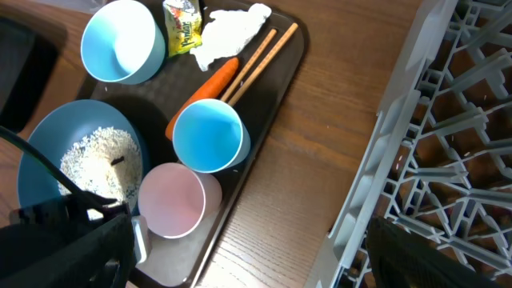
**Question:** The brown serving tray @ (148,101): still ahead of the fingertips after they advance 0.1 m in the direction they face?
Options: Yes | No
**Answer:** Yes

**Question:** How far does the hand have to reach forward to get level with the small light blue dish @ (72,122)?
Options: 0.284 m | 0.141 m
**Answer:** 0.284 m

**Question:** Where does the cup @ (123,44) lie vertically with respect to the gripper's line of approach, according to the wrist camera?
Options: up 0.044 m | down 0.044 m
**Answer:** up 0.044 m

**Question:** In which direction and by how much should the end effector translate sideways to align with the cup @ (123,44)?
Options: left 0.200 m | right 0.200 m
**Answer:** left 0.200 m

**Question:** Along the hand's own axes, what displacement gets it to the carrot?
Options: right 0.048 m; up 0.001 m; forward 0.269 m | left 0.048 m; up 0.001 m; forward 0.269 m
**Answer:** left 0.048 m; up 0.001 m; forward 0.269 m

**Question:** Sideways adjustment for the brown serving tray?
Options: right 0.157 m | left 0.157 m
**Answer:** left 0.157 m

